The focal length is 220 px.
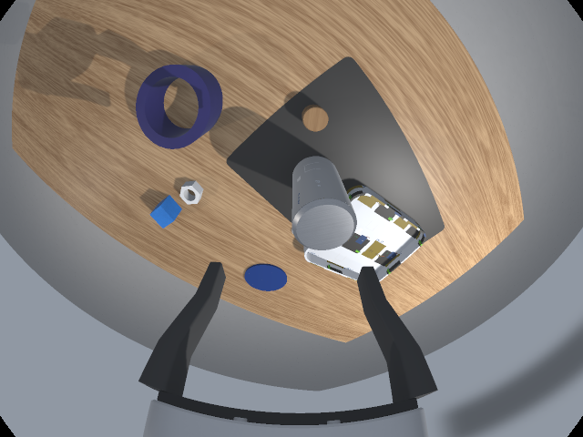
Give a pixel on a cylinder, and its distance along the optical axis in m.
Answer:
(314, 117), 0.237 m

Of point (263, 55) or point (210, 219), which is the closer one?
point (263, 55)

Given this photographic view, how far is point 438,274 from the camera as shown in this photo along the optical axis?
461 mm

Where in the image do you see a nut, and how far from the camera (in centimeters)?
(189,196), 32.5 centimeters

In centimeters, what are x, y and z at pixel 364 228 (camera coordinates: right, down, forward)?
(12.8, 1.8, 36.7)

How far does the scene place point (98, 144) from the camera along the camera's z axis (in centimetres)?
26.5

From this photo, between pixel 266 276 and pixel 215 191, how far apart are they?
0.685 feet

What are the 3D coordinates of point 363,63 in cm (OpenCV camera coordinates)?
(8.9, -19.4, 21.6)

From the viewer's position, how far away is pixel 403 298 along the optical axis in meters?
0.515

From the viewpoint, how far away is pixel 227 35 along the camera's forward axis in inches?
7.68

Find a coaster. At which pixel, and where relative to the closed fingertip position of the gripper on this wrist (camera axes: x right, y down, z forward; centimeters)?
(265, 277), offset (-5.4, 8.5, 30.2)

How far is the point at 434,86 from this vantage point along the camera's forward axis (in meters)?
0.222

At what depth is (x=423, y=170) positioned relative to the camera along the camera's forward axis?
30.1 cm

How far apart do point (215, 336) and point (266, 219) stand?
246.3 cm

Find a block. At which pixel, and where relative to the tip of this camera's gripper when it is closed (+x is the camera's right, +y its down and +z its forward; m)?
(166, 211), offset (-0.200, -0.048, 0.169)

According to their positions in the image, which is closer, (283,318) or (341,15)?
(341,15)

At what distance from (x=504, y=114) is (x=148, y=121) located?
1597 mm

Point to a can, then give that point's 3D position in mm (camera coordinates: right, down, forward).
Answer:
(321, 206), at (27, -11, 198)

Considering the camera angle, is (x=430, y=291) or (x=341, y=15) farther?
(x=430, y=291)

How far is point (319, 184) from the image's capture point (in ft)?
0.729

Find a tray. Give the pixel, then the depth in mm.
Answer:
(372, 238), 381 mm

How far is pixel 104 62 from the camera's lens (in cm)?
18.5

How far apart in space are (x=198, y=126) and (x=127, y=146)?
16.7cm
